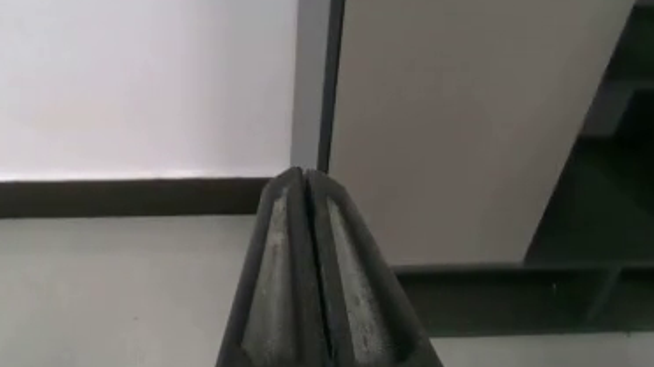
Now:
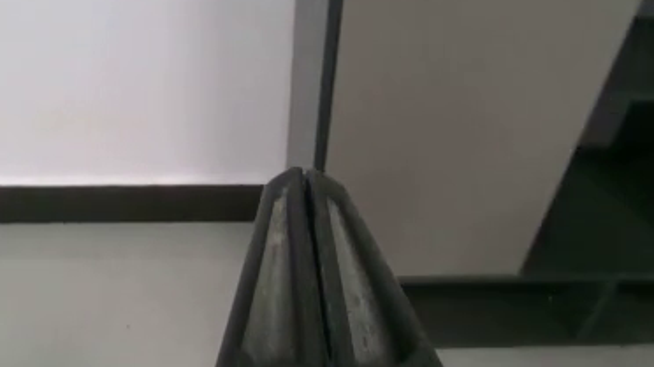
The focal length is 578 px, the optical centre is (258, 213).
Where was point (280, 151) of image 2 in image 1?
[285, 145]
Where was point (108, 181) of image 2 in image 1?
[113, 176]
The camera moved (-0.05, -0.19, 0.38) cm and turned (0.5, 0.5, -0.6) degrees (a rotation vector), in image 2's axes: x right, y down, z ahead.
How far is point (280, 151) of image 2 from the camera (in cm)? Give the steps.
In image 1: (285, 145)
Lens distortion: small
With the camera's turn undone = (285, 145) rotated by (-0.5, -0.5, 0.6) degrees = (281, 150)
Disparity in x = 281 − 280 = 1 px, too small to triangulate
Depth by eye ≈ 52.4 cm
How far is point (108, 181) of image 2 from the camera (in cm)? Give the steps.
In image 1: (113, 176)
Lens distortion: small
With the camera's turn undone = (113, 176) rotated by (-0.5, -0.5, 0.6) degrees = (108, 179)
Disparity in y = 179 − 181 = -2 px, too small to triangulate
Depth by eye ≈ 53.8 cm
